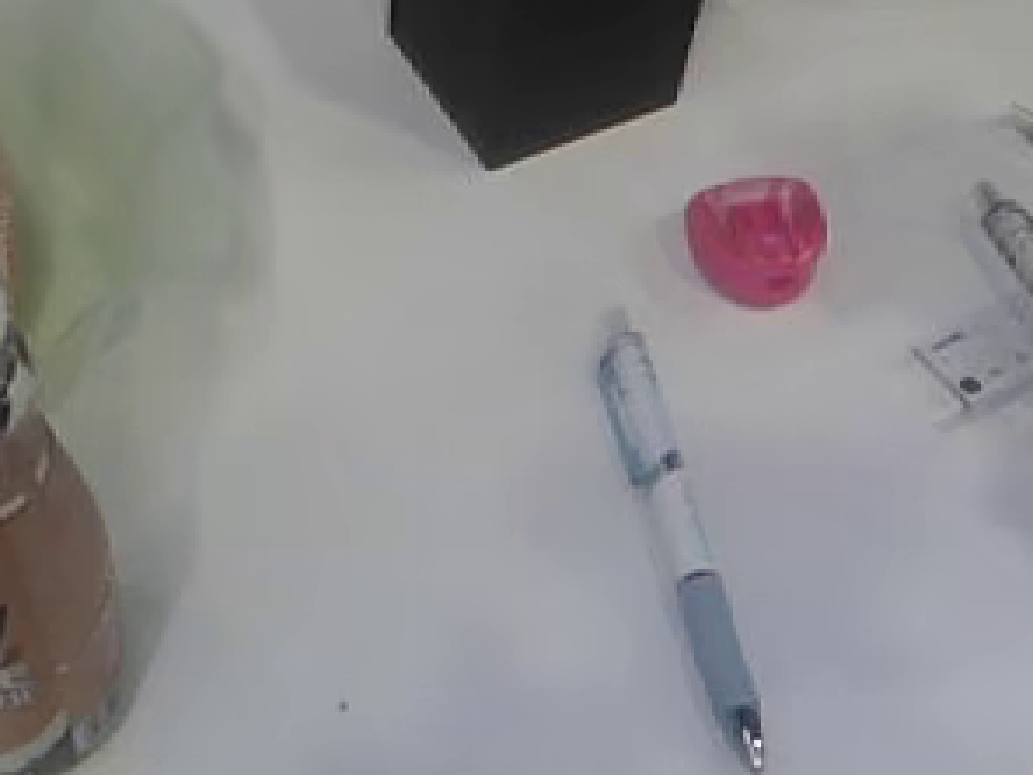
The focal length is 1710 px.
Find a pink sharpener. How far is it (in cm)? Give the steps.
Position in the image: (759, 232)
Edges: (689, 242), (825, 242)
Span in pixels = 825 - 689 = 136 px
True span ~ 3.9 cm
Depth = focal length * true span / span in pixels = 1710 * 3.9 / 136 = 49.0 cm
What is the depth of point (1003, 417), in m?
0.50
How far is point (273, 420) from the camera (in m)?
0.49
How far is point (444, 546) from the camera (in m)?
0.47
